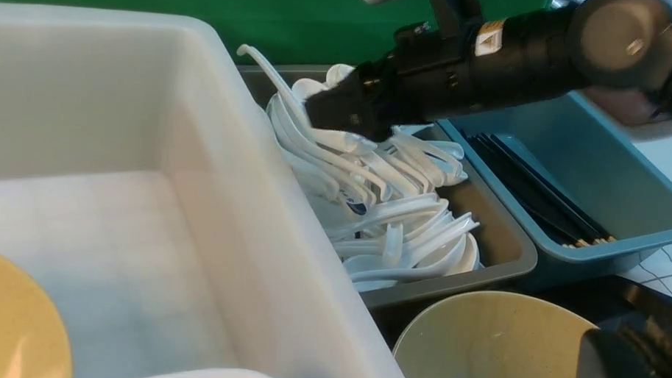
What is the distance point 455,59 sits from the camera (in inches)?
17.13

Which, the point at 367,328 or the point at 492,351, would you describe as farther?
the point at 492,351

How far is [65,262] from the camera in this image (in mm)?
529

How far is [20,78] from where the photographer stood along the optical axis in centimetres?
53.0

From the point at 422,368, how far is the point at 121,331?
0.219 meters

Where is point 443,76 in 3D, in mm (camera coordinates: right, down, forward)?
(72, -75, 442)

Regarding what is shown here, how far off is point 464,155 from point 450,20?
0.683 ft

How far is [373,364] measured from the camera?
0.350 m

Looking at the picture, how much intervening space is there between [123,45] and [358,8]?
0.233 metres

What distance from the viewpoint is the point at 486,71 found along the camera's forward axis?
1.400 feet

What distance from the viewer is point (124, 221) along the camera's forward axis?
22.78 inches

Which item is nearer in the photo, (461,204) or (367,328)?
(367,328)

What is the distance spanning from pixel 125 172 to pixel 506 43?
1.215ft

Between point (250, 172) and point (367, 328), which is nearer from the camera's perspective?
point (367, 328)

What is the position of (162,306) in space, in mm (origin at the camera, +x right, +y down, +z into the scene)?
(-132, 90, 520)

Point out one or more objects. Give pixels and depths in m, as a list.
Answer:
- olive-yellow bowl (489, 371): 0.502 m

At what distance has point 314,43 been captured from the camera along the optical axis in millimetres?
675

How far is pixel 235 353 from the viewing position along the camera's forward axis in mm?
497
